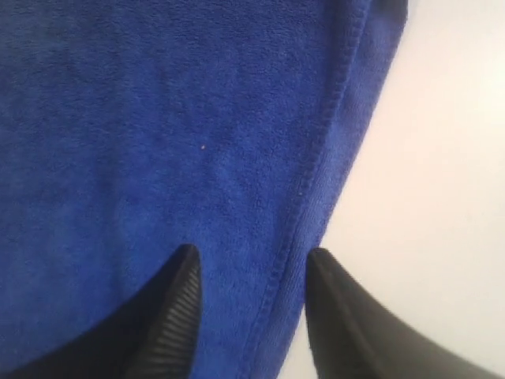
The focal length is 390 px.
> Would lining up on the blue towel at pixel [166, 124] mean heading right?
Nope.
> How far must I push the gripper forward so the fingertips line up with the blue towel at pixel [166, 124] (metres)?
0.104m ahead.
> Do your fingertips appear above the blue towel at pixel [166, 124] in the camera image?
Nope.
